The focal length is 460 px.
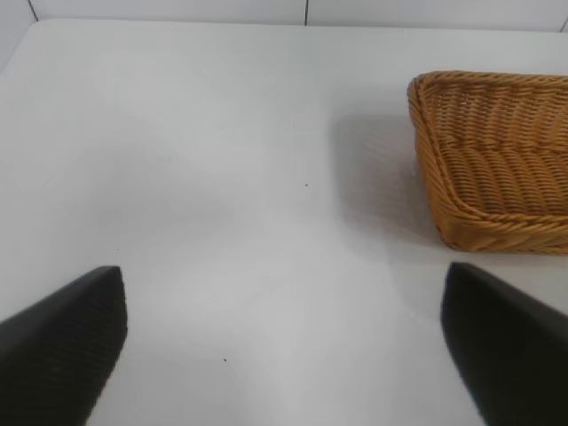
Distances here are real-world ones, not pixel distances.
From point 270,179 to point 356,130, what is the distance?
0.130 metres

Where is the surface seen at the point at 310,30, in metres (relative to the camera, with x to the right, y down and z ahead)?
(0.030, -0.248, 0.669)

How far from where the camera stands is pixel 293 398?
34.7 cm

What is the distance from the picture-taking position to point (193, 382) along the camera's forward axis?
0.349m

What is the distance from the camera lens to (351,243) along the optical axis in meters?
0.440

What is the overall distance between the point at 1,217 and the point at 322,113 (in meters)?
0.356

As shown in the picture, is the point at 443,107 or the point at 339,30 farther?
the point at 339,30

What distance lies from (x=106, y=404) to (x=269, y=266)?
0.166 metres

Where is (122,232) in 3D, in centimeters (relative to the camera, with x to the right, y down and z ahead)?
(-15.6, 2.9, 43.0)

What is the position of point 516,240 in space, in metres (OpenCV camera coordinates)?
(0.192, 0.033, 0.390)

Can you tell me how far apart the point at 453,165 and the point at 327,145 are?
139 millimetres

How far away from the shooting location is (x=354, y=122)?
0.551 meters

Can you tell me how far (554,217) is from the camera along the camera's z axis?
36.3 cm

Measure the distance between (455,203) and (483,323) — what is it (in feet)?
0.929

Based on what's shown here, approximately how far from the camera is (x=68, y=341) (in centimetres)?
9.5

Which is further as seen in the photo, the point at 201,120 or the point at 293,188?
the point at 201,120

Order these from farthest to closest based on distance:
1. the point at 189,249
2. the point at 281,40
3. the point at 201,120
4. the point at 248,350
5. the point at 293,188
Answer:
the point at 281,40, the point at 201,120, the point at 293,188, the point at 189,249, the point at 248,350

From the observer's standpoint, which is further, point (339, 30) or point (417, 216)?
point (339, 30)

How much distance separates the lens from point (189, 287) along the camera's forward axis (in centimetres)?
39.8

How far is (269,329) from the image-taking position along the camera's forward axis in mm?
380

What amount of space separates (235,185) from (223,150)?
5.4 centimetres

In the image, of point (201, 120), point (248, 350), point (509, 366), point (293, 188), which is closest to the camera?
point (509, 366)

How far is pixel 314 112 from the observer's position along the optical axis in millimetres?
558
